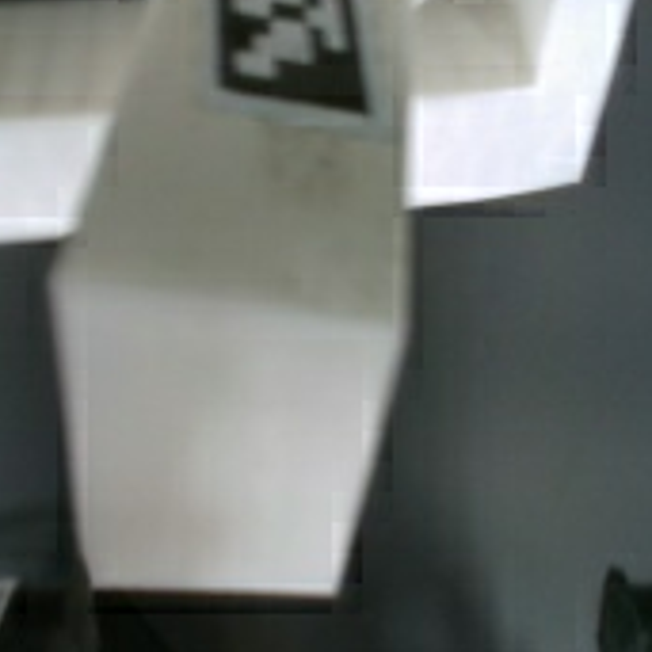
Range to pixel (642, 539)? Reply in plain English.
The z-distance from the camera to pixel (642, 539) is 32 centimeters.
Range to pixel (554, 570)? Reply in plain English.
The z-distance from the camera to pixel (554, 570) is 32 centimeters.
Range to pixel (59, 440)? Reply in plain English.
The z-distance from the camera to pixel (59, 440) is 22 centimeters.
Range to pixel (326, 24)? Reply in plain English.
The z-distance from the camera to pixel (326, 24) is 8 centimeters.
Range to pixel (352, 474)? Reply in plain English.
The z-distance from the camera to pixel (352, 474) is 7 centimeters.
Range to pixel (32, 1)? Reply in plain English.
The z-distance from the camera to pixel (32, 1) is 15 centimeters.
